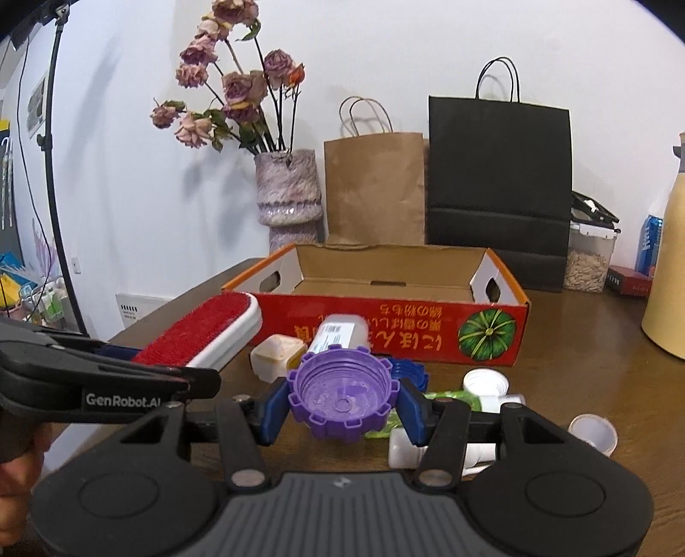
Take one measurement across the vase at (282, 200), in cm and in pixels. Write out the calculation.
Real size ≈ 12.6 cm
Endpoints: (257, 203), (321, 197)
Size in the image = √((321 − 257)² + (203 − 197)²) = 64 px
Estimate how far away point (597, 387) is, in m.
0.244
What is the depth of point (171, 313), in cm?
47.0
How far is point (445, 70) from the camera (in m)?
0.476
